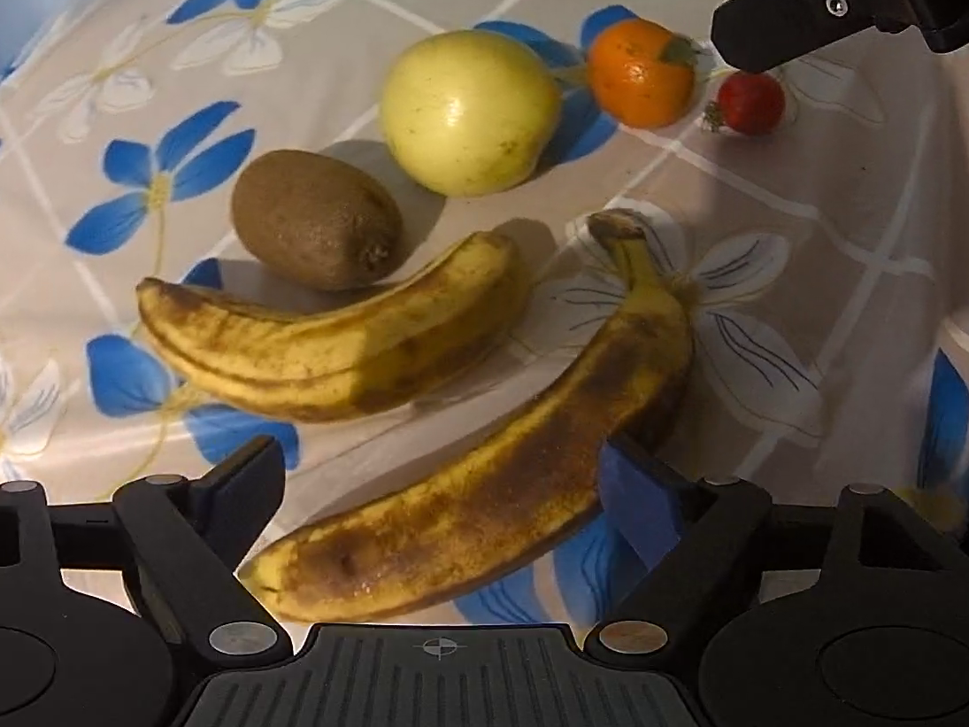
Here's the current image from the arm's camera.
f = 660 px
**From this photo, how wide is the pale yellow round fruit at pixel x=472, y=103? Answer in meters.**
Approximately 0.060m.

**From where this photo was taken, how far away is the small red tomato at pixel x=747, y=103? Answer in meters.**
Roughly 0.221m from the viewpoint.

